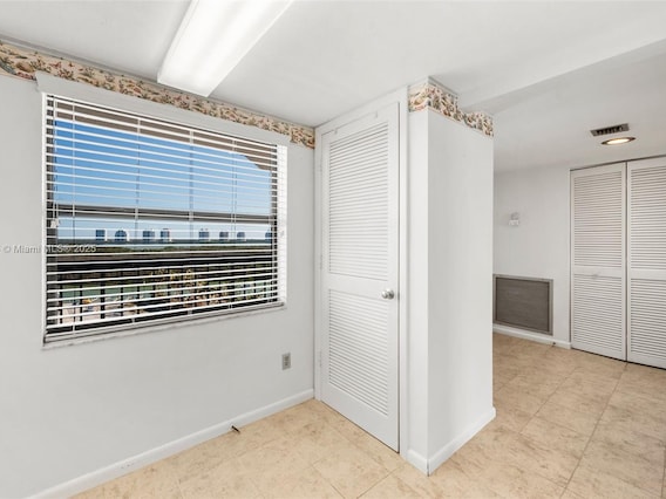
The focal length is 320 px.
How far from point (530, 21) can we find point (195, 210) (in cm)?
199

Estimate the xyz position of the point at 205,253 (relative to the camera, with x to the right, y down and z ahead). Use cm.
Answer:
(-85, 3, 212)

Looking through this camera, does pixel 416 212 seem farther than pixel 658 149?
No

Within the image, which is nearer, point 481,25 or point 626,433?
point 481,25

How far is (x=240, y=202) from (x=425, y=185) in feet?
4.12

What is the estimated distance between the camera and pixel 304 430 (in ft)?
7.39

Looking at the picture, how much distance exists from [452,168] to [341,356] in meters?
1.55

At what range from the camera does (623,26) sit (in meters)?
1.44

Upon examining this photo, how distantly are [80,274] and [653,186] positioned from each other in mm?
5062

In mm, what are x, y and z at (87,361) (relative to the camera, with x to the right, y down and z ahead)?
(-1319, 599, 1684)

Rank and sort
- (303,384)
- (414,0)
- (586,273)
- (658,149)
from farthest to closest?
(586,273)
(658,149)
(303,384)
(414,0)

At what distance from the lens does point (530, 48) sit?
161cm

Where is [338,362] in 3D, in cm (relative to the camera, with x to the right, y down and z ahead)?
(3, 87, 251)

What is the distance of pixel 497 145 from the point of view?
10.6 ft

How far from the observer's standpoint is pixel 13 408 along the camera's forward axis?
1488 mm

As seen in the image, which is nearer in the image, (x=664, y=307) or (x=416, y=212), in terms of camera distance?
(x=416, y=212)

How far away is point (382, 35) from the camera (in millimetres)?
1478

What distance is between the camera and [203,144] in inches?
82.9

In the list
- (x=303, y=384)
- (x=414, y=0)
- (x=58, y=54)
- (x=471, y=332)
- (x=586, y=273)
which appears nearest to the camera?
(x=414, y=0)

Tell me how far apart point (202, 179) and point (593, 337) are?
451 centimetres

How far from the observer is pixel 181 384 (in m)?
2.01

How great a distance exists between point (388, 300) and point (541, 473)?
1.27 metres

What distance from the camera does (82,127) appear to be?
1.67 meters
